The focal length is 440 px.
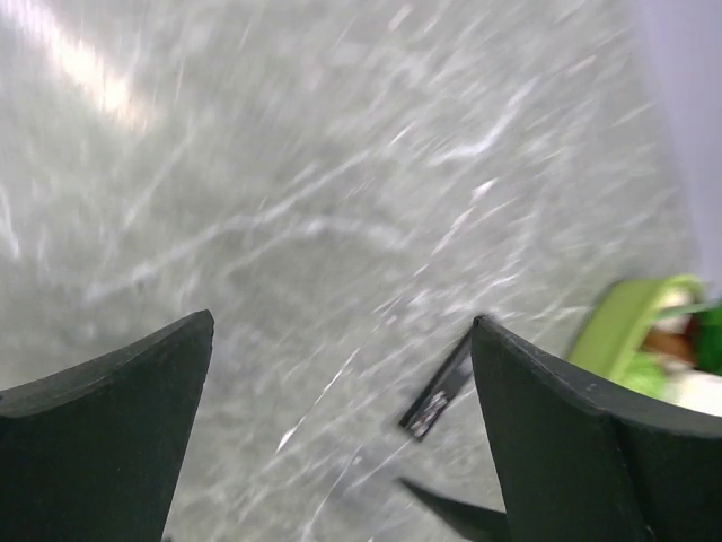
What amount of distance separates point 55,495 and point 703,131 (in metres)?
0.77

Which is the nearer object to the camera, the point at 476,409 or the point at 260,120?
the point at 260,120

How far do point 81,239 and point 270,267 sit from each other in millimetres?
125

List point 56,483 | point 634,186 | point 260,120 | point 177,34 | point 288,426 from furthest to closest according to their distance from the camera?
1. point 634,186
2. point 288,426
3. point 260,120
4. point 177,34
5. point 56,483

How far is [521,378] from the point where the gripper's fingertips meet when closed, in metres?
0.06

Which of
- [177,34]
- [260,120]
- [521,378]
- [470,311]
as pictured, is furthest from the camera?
[470,311]

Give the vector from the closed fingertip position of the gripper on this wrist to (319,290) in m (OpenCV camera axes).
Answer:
(-0.027, -0.004, 0.217)

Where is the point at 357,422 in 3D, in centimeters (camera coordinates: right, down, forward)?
(-0.2, 14.1, 41.8)

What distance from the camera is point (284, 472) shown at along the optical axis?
38.5 cm

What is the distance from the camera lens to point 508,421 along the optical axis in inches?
4.42

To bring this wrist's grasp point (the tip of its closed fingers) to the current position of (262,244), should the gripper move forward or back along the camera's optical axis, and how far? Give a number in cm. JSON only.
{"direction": "forward", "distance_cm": 18.3}

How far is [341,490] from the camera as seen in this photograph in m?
0.42

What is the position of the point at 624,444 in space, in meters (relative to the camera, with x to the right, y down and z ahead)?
(0.039, 0.025, 0.063)

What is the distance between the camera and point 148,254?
0.957 ft

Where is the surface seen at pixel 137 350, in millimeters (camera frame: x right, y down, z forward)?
(-54, 19, 107)

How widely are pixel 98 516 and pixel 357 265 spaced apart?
0.999ft

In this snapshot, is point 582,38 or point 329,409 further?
point 582,38

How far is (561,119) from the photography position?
486mm

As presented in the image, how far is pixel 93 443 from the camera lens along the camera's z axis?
84 millimetres

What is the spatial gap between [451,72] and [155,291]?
0.31m

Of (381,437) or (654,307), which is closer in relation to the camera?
(381,437)

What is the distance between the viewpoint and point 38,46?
0.24 metres

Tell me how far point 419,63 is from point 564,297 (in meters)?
0.35

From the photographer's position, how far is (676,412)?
0.257 feet

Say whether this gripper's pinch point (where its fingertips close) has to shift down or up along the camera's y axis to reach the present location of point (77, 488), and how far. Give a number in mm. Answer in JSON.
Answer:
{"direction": "down", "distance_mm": 21}

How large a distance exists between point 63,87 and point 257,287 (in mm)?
173

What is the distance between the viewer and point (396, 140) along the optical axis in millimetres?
377
